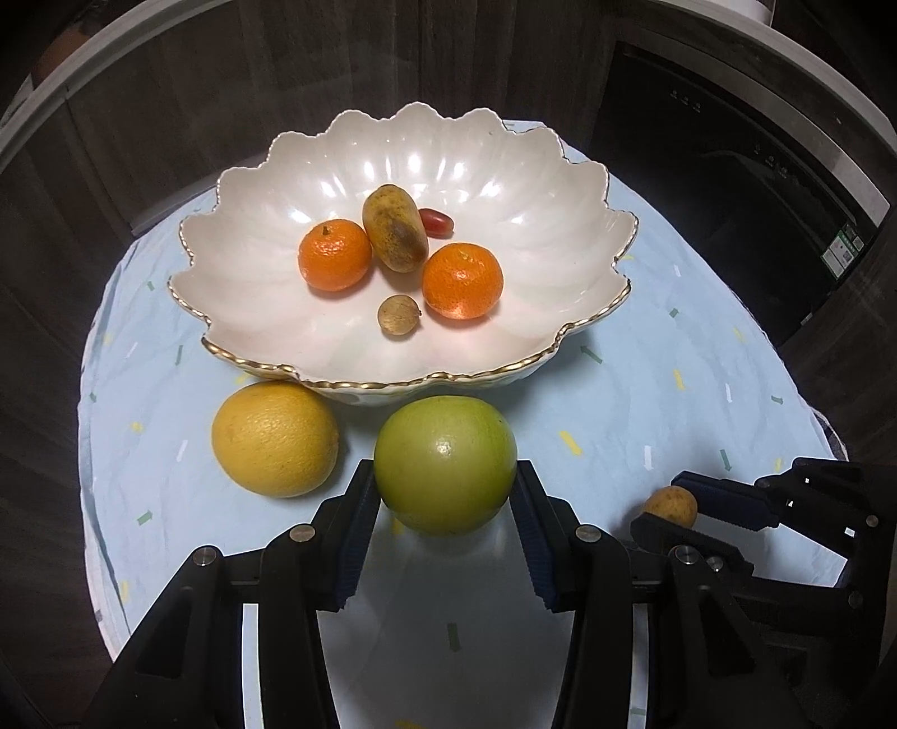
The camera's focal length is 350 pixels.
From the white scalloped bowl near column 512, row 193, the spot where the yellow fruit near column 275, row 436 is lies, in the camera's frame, 120 millimetres to the left, 173 millimetres down and 123 millimetres back.
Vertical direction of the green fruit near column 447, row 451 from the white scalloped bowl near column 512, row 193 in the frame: down
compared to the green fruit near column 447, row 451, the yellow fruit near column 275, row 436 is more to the left in this shot.
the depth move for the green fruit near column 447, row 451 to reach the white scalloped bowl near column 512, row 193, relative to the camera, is farther
